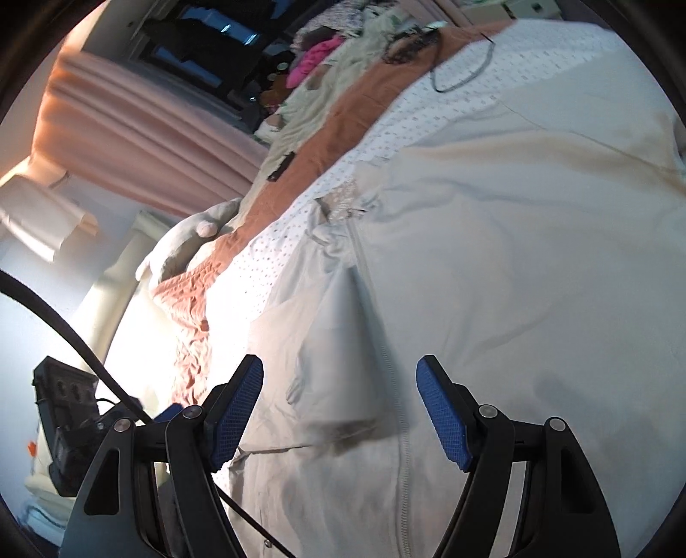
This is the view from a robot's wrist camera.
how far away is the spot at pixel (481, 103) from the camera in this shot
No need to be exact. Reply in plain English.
Along the camera's viewing axis, the spot at pixel (481, 103) is 33 centimetres out.
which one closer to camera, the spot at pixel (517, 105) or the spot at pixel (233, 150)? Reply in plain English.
In the depth comparison of the spot at pixel (517, 105) and the spot at pixel (233, 150), the closer one is the spot at pixel (517, 105).
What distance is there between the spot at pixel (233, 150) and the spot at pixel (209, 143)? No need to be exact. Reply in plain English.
The spot at pixel (233, 150) and the spot at pixel (209, 143) sit about 13 centimetres from each other.
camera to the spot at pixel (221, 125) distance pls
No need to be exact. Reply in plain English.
Relative to the camera, the spot at pixel (221, 125) sits at a depth of 115 centimetres.
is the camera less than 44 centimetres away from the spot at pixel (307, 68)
No.
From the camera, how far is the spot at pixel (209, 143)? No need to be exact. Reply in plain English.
The camera is separated from the spot at pixel (209, 143) by 112 centimetres.
